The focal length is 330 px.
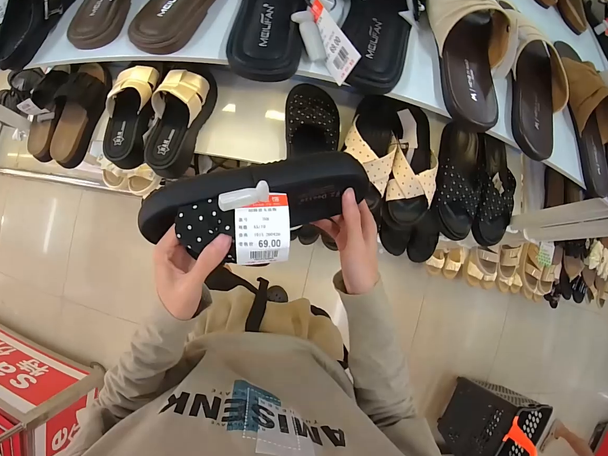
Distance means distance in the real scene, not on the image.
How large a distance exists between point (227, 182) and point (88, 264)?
4.720 ft

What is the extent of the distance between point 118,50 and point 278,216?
23.9cm

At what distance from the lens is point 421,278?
142.0cm

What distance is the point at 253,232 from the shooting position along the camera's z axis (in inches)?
10.60

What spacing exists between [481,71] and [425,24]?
79mm

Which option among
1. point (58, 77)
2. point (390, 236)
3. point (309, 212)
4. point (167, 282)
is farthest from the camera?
point (390, 236)

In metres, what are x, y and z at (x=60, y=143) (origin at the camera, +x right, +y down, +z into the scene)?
(-0.477, -0.185, 0.505)

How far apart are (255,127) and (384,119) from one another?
24.8cm

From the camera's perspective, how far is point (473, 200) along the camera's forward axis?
0.57 meters

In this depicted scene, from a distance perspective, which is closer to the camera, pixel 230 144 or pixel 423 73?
pixel 423 73

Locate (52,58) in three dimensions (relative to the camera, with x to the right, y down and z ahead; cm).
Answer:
(-26.7, -20.5, 24.8)

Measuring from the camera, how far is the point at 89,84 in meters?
0.51

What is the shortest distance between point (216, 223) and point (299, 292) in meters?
1.22

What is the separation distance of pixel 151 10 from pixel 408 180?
46.0cm

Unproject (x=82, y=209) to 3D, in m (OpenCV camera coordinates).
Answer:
(-1.097, -0.112, 1.352)

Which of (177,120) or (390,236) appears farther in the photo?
(390,236)

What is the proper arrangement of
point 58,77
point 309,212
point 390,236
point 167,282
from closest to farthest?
point 167,282, point 309,212, point 58,77, point 390,236

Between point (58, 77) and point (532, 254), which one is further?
point (532, 254)

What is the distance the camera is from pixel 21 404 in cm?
66.2

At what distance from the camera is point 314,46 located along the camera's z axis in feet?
0.85

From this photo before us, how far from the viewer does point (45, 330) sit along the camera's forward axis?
1223 millimetres

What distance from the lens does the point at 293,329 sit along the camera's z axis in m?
0.51

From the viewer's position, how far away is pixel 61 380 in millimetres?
948
